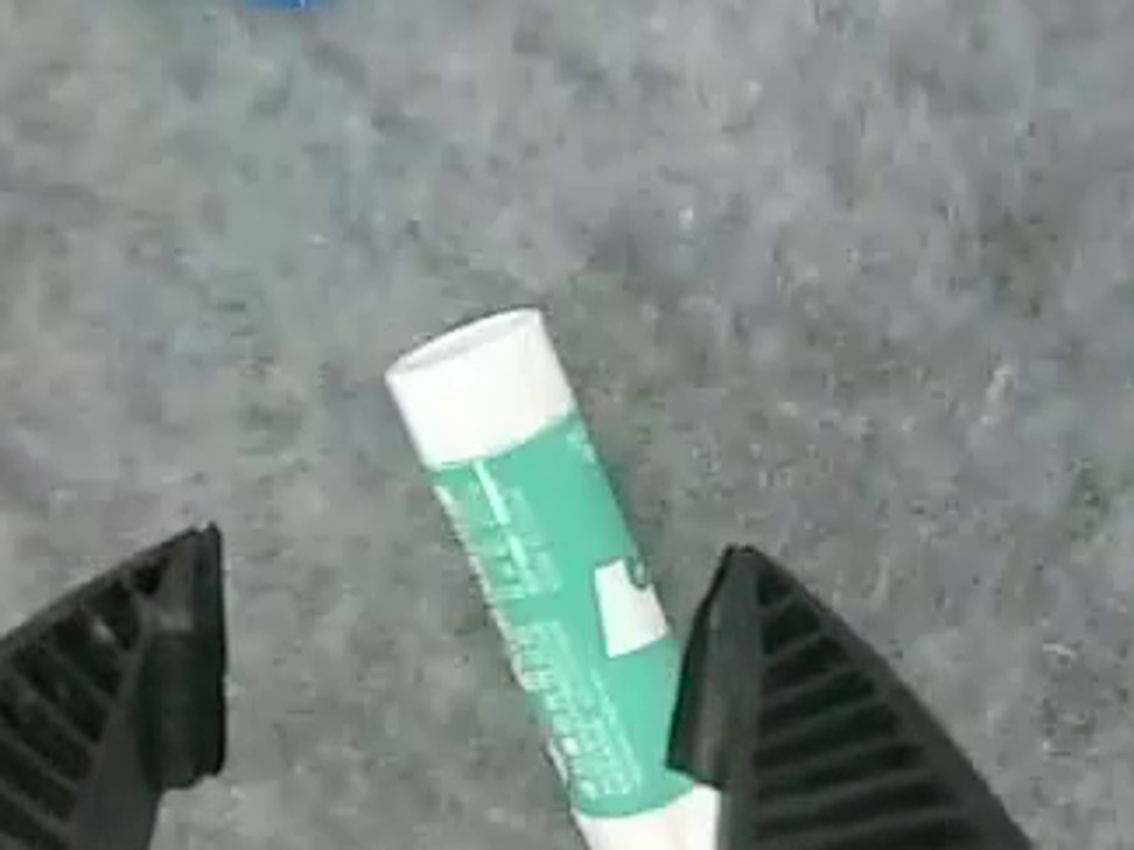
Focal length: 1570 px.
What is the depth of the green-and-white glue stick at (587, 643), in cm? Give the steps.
True size ≈ 1.9 cm
Opposite edges: (516, 674), (664, 610)
Size in the image = √((664 − 516)² + (674 − 610)²) = 161 px
Depth = focal length × true size / size in the image = 1570 × 1.9 / 161 = 18.5 cm
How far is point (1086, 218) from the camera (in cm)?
20.5
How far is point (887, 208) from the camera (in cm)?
20.1
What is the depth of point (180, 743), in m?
0.118
